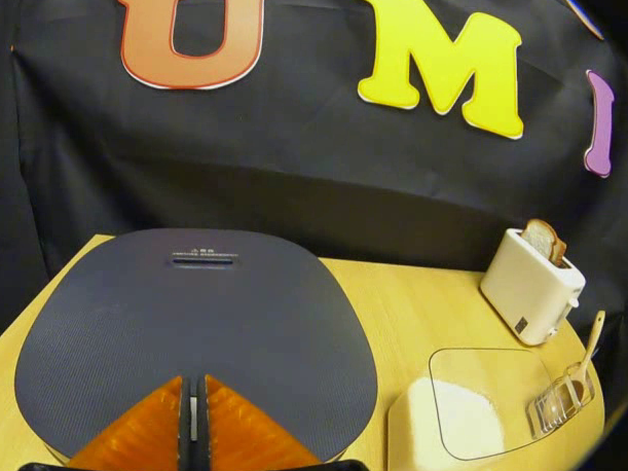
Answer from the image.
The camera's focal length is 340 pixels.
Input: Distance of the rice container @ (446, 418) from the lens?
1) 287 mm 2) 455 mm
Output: 1
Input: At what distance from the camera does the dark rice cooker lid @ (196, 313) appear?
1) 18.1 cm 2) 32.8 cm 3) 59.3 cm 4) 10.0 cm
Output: 1
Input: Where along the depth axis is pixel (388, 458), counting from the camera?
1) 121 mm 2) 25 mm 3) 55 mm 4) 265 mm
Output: 4
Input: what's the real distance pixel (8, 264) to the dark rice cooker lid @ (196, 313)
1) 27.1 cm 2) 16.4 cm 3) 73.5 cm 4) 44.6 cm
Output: 3
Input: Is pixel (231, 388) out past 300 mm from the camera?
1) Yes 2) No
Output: 2
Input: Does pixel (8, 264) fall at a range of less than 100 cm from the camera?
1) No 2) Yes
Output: 2
